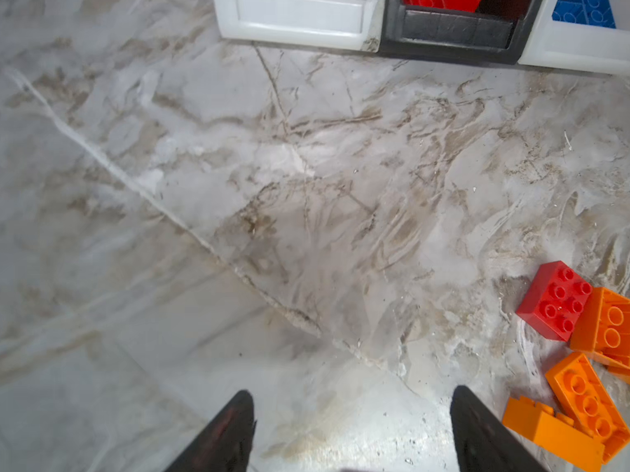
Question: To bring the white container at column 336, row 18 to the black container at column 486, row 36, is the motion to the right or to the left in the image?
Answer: Right

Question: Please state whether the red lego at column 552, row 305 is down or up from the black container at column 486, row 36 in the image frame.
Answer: Down

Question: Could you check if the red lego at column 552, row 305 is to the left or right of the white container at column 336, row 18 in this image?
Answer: Right

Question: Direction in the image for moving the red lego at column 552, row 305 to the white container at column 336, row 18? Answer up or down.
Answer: Up

